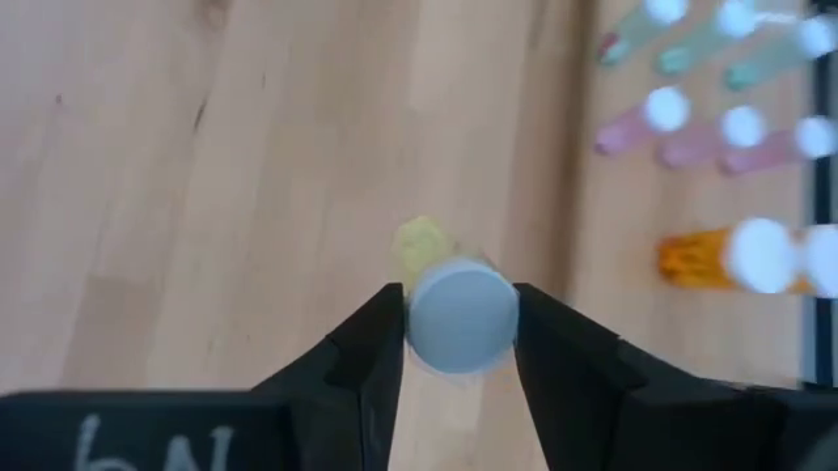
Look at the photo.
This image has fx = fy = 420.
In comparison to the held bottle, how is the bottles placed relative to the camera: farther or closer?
farther
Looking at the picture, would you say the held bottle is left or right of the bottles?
left
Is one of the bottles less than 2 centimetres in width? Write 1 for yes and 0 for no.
0
